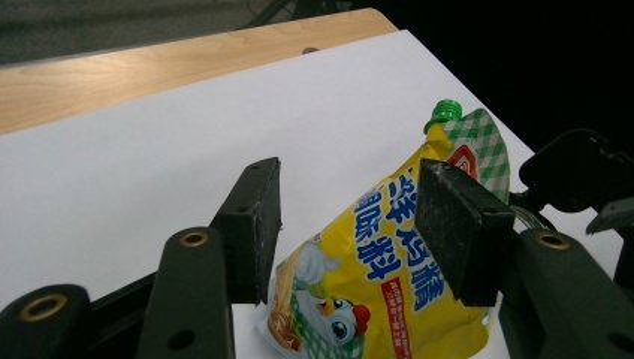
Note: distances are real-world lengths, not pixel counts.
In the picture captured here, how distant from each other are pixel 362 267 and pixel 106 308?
14.0 cm

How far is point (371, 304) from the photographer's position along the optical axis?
0.584 feet

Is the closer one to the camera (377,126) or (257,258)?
(257,258)

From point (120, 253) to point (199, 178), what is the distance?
0.089m

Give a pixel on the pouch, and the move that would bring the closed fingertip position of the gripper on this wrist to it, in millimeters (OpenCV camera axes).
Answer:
(382, 253), offset (26, 35, 67)

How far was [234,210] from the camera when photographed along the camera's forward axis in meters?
0.076

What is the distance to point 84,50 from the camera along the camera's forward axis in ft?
3.796

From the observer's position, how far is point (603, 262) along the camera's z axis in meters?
0.453

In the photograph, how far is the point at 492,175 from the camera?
0.438ft

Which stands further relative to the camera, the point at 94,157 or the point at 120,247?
the point at 94,157

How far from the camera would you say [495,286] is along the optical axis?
0.077 metres

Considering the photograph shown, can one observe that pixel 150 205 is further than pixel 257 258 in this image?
Yes

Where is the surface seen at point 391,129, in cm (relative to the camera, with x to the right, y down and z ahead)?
(10.2, -6.7, 43.6)

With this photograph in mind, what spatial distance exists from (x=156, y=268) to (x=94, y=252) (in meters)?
0.045

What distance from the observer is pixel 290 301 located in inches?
8.30

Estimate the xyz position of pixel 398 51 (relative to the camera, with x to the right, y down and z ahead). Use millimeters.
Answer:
(141, -216, 547)

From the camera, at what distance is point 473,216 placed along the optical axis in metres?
0.075

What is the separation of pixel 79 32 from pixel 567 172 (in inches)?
59.85
